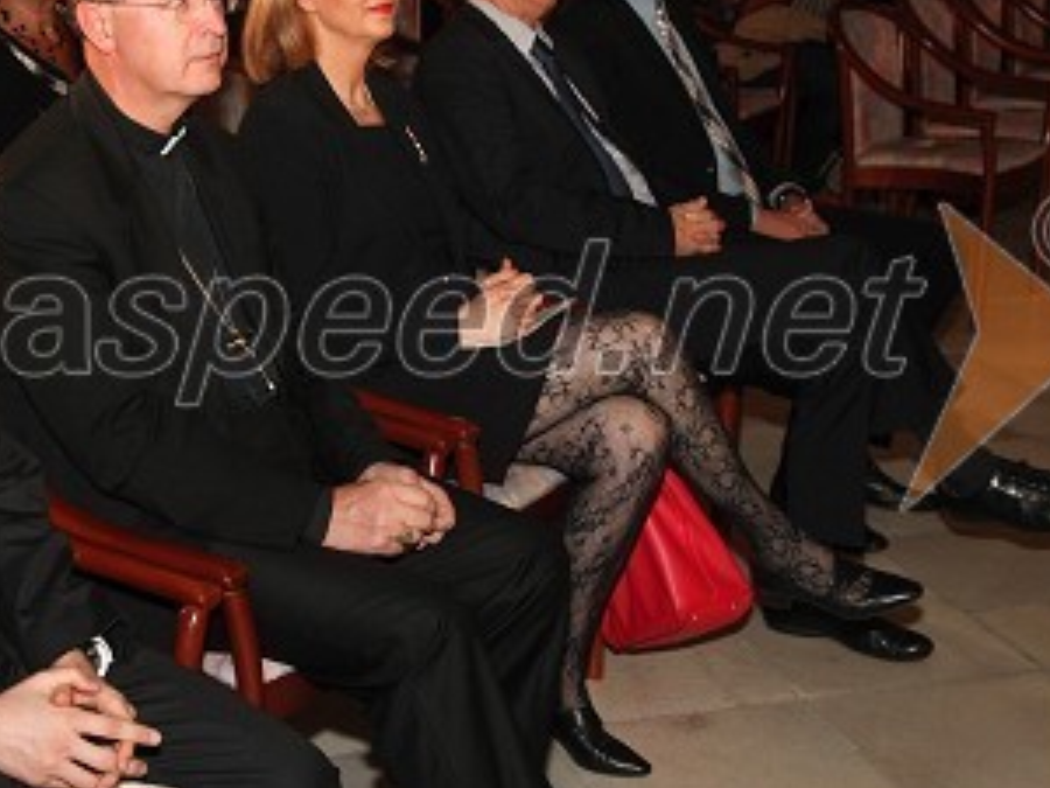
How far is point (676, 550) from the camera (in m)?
3.039
